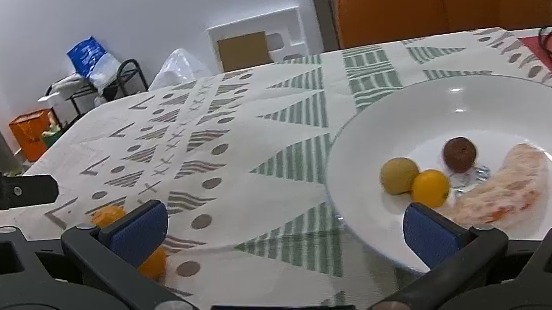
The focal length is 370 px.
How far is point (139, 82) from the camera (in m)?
1.97
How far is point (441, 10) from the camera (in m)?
0.71
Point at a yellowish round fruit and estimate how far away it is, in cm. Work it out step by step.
Location: (398, 174)
Edge pixels: (399, 158), (399, 194)
Span in pixels = 194 - 158 = 36 px
Real span: about 2.5 cm
Depth = focal length * real span / span in pixels = 370 * 2.5 / 36 = 25.7 cm
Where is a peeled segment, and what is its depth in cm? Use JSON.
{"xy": [505, 198], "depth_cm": 18.8}
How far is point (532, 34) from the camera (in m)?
0.43
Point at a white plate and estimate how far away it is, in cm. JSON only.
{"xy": [500, 113], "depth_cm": 26.6}
